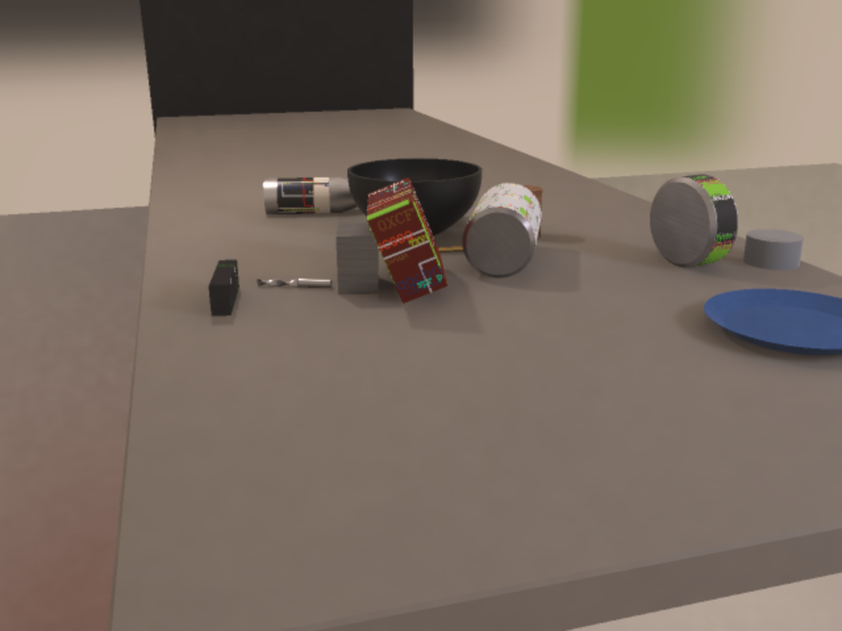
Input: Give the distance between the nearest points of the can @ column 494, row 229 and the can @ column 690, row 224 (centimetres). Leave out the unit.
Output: 10.5
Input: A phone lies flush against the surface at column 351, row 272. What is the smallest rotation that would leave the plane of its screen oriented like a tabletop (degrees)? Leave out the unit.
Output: 90
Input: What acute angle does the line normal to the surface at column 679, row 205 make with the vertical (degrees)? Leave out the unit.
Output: 90
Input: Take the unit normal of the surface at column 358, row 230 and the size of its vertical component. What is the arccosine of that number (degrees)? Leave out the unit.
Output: 1
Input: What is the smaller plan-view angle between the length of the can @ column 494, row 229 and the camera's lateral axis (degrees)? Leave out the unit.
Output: 80
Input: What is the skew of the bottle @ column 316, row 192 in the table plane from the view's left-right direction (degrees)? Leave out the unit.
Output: 4
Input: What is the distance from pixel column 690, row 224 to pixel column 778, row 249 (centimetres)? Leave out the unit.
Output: 8.8
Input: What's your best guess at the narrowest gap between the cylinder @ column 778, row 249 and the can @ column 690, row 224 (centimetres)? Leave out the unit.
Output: 3.1
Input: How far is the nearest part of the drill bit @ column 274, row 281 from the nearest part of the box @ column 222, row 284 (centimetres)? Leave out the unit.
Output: 1.6
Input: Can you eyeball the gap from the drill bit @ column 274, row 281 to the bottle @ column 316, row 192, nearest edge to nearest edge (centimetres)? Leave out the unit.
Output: 26.5
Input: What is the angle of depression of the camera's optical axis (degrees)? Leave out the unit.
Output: 20
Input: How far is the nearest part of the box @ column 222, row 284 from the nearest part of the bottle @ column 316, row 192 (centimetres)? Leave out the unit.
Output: 27.1
